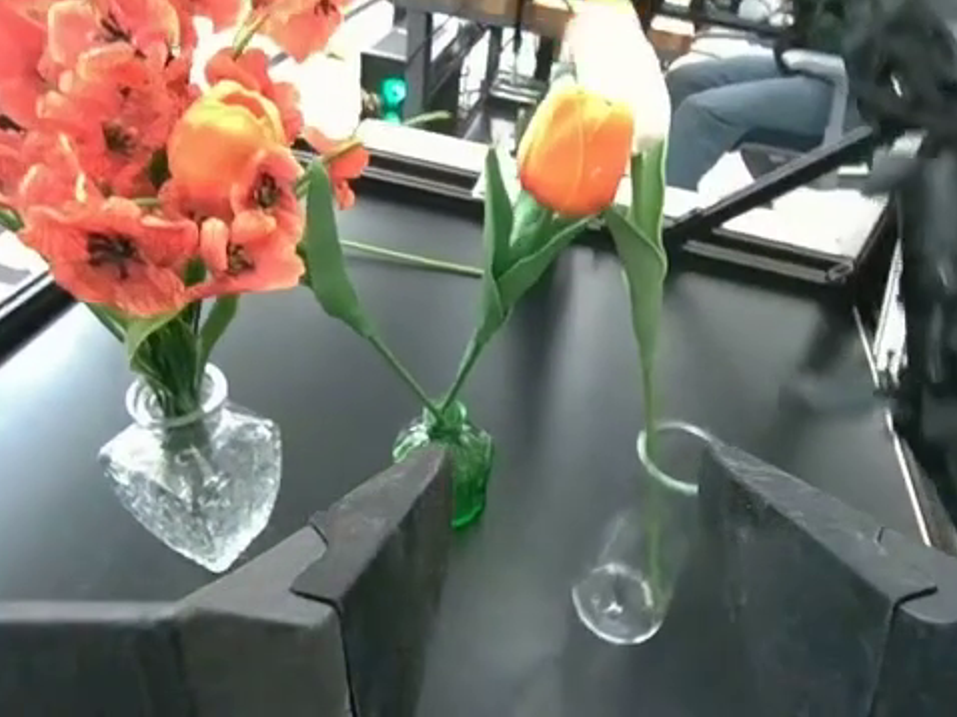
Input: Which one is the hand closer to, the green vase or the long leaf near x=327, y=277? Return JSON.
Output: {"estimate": "long leaf"}
